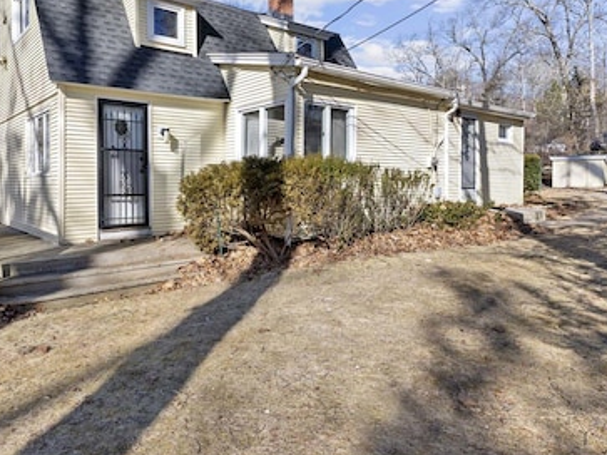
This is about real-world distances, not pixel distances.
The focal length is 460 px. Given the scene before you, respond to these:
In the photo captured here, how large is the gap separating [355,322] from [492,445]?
1.95m

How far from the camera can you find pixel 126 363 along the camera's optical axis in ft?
12.6

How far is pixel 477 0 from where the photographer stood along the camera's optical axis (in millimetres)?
30181

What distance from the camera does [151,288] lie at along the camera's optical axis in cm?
598

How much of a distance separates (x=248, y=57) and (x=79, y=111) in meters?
3.13

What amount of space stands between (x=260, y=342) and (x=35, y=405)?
1.87m

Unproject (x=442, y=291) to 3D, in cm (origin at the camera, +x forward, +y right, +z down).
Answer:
(578, 157, 72)

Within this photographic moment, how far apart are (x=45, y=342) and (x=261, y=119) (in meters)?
5.40

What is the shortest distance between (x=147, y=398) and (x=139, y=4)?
25.8 ft

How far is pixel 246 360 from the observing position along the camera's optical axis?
389 centimetres

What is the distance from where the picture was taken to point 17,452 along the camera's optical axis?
266 centimetres

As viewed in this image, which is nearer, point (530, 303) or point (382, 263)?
point (530, 303)

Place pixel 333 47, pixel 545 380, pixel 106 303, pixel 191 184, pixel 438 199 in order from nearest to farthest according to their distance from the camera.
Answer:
pixel 545 380 < pixel 106 303 < pixel 191 184 < pixel 438 199 < pixel 333 47

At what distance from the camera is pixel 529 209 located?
11356 mm

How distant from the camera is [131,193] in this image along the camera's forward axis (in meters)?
7.99

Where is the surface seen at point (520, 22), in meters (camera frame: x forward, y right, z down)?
(30.06, 13.35, -12.96)

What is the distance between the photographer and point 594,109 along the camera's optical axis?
28.1 m

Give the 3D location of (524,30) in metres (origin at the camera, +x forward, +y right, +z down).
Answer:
(30.13, 13.56, -12.44)

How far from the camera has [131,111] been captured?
7.79m

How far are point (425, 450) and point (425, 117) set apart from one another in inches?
355

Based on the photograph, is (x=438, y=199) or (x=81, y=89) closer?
(x=81, y=89)

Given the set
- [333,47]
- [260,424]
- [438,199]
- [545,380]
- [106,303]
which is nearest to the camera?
[260,424]

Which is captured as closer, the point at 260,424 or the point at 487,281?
the point at 260,424
